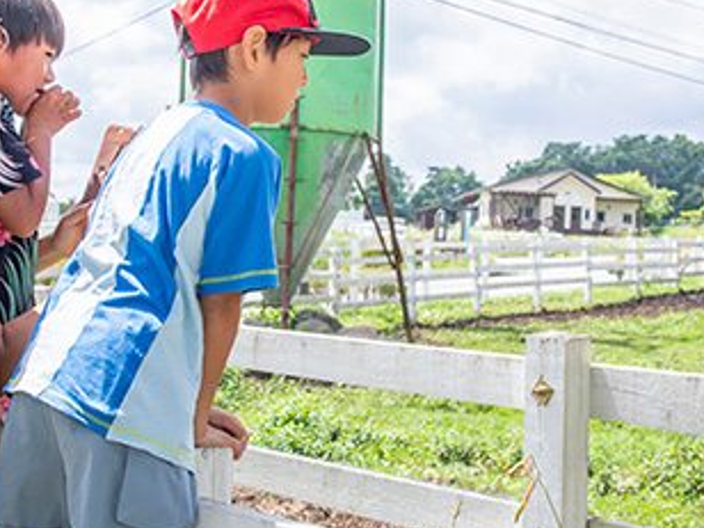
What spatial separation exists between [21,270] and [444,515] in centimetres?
146

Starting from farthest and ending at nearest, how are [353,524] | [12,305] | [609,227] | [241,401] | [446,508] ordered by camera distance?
[609,227] > [241,401] > [353,524] > [446,508] > [12,305]

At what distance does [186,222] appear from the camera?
153 centimetres

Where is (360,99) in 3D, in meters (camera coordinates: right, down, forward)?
(0.11, -1.97, 11.24)

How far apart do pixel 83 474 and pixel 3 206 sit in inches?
23.9

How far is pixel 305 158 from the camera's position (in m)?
11.1

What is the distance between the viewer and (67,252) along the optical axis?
2316 millimetres

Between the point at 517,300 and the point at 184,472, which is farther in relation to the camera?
the point at 517,300

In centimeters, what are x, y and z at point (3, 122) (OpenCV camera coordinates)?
(-70, -29, 195)

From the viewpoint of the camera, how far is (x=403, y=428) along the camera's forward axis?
22.3 feet

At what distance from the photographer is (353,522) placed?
4786 millimetres

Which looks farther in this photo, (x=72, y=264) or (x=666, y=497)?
(x=666, y=497)

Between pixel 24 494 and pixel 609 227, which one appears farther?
pixel 609 227

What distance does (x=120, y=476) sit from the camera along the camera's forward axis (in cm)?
146

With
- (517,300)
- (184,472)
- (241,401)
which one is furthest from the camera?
(517,300)

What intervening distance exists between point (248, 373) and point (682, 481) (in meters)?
4.52

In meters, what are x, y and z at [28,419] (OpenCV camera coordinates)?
(-0.51, 0.25, 1.54)

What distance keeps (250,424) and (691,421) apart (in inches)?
175

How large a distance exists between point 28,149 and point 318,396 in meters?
5.84

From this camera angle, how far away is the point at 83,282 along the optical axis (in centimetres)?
159

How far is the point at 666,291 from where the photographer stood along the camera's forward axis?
67.1ft

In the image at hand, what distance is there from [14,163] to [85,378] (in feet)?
1.91

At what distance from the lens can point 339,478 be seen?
3.31m
